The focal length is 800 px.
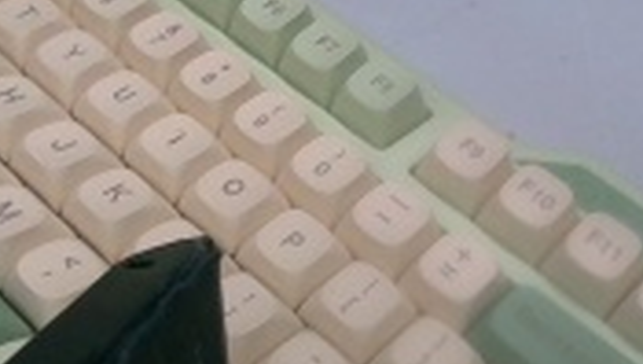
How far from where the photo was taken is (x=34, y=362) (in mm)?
72

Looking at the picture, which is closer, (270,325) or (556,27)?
(270,325)

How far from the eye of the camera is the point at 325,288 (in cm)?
16.1

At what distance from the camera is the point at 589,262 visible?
0.535 feet

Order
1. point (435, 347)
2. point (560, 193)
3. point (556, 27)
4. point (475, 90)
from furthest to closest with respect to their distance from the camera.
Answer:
1. point (556, 27)
2. point (475, 90)
3. point (560, 193)
4. point (435, 347)

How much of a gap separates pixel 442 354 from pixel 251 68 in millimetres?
94

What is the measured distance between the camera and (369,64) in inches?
7.91

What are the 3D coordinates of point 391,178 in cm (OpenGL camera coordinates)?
(1.7, 0.1, -18.7)

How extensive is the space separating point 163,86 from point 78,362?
138 mm

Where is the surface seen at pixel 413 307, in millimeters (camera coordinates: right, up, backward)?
(19, -25, -161)

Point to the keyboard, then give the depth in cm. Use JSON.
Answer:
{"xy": [284, 277], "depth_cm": 16.4}

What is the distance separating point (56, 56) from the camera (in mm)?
203

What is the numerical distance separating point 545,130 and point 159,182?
0.423 feet

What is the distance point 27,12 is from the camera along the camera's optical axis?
213 mm

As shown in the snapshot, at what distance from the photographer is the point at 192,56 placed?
0.675ft

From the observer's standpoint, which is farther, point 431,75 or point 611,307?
point 431,75

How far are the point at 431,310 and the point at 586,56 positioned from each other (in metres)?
0.16

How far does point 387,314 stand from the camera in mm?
157
